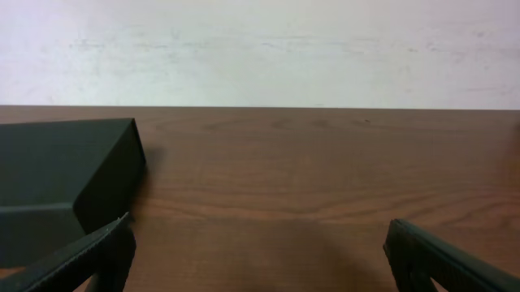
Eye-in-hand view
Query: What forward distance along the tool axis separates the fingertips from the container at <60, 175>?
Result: That'd be 15.6 cm.
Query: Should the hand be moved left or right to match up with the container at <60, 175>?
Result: Left for the container at <60, 175>.
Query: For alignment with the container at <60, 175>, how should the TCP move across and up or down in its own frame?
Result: It's 20.2 cm left and 6.9 cm down.
